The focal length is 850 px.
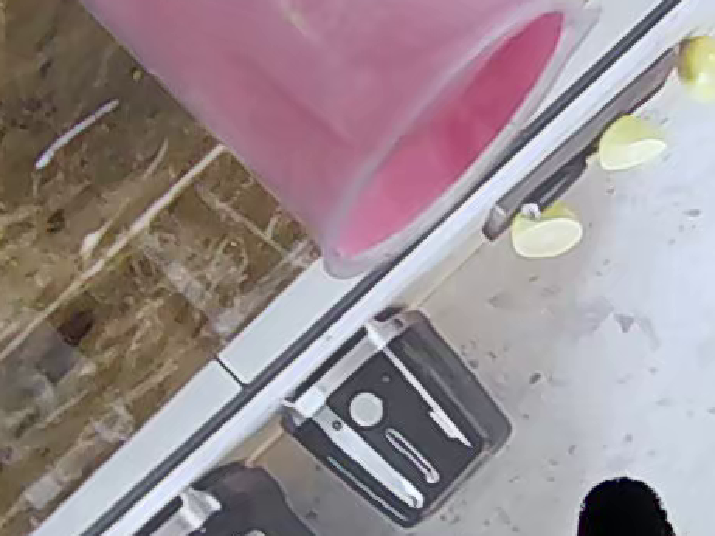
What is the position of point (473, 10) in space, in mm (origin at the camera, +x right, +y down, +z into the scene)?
(18, -39, 132)

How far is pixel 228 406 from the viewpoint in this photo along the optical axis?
53.0 centimetres

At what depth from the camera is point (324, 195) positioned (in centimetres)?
14.1

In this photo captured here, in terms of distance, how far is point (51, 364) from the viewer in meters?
0.316

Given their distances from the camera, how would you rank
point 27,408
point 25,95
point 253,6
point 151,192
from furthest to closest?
point 27,408
point 151,192
point 25,95
point 253,6

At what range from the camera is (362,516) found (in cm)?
52.0

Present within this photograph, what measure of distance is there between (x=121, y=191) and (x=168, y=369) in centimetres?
17.2

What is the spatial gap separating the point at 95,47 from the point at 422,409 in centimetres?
36.7

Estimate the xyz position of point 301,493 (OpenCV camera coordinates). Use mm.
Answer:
(-34, 142, 529)

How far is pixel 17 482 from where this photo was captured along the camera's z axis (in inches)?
14.86

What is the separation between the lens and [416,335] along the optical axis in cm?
54.4

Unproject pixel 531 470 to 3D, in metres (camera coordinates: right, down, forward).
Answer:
(0.110, 0.128, 0.518)

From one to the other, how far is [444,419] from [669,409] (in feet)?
0.480

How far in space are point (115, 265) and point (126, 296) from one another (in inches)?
1.13

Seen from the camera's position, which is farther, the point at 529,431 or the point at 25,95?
the point at 529,431

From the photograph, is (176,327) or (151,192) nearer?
(151,192)

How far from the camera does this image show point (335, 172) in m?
0.137

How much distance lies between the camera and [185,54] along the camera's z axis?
15.0 cm

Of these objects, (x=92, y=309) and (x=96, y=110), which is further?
(x=92, y=309)

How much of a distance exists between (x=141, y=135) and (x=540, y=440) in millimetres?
355

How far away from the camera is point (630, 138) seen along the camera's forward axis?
56.1 centimetres

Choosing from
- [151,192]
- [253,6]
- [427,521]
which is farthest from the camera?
[427,521]

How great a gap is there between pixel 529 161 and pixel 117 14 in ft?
1.403
